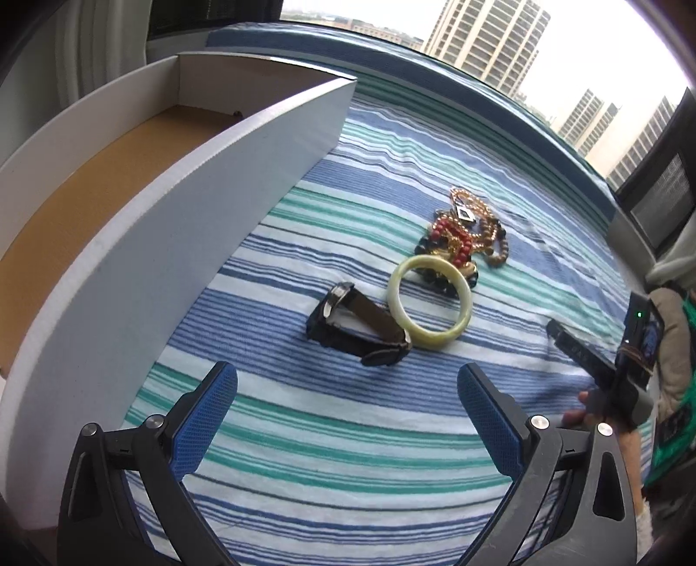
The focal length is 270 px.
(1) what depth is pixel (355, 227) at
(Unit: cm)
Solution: 24.8 cm.
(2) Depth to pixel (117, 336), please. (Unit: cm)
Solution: 9.4 cm.
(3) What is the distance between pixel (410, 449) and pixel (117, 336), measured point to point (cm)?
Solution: 19.3 cm.
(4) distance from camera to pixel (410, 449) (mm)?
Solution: 160 mm.
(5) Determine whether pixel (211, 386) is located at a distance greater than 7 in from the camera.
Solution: No.
